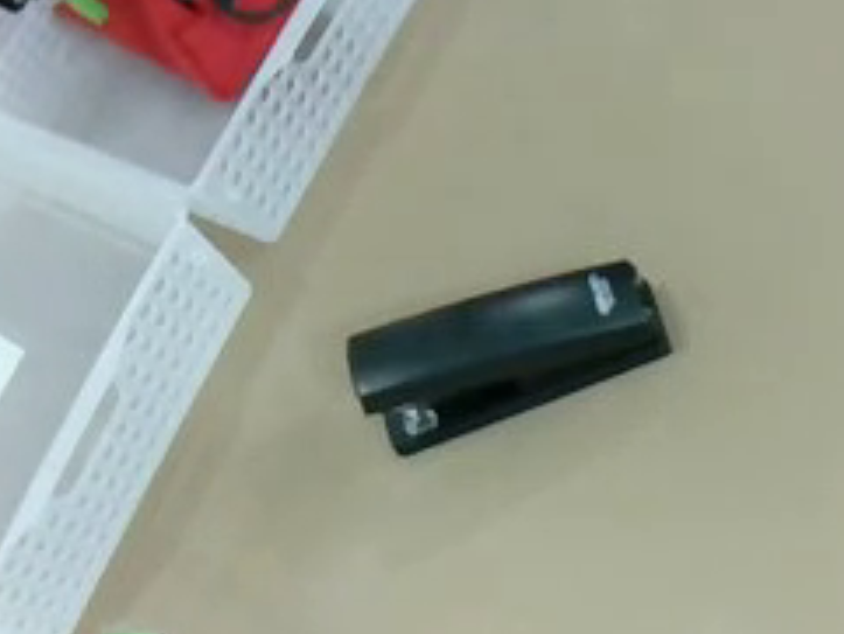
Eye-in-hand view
the stapler real-world length (cm) = 11.5
the stapler camera distance (cm) = 46.2
